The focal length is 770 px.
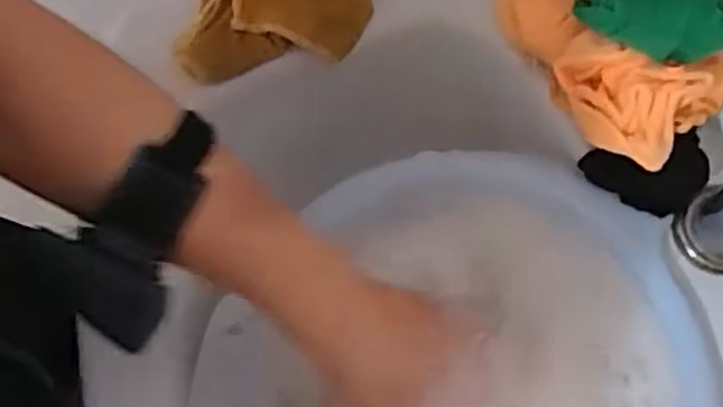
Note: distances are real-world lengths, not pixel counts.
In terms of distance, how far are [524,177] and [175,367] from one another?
0.822 feet

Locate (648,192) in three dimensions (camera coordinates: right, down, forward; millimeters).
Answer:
(181, -8, 485)

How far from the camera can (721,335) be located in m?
0.474

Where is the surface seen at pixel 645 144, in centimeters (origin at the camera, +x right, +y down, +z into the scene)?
(16.2, -3.5, 43.8)

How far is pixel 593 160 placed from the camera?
1.600ft

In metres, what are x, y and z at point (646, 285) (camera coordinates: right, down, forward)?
(0.175, 0.049, 0.477)

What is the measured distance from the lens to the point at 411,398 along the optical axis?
386 millimetres

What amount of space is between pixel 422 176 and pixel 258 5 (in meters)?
0.165

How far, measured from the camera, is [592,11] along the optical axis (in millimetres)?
440

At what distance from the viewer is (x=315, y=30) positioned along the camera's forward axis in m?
0.519

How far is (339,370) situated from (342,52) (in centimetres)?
23.8

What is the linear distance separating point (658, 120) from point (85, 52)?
0.307m

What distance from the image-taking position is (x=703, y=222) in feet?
1.565

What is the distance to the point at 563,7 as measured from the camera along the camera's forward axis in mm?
475

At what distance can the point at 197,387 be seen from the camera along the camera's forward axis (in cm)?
47.2

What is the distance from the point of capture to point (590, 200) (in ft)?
1.604
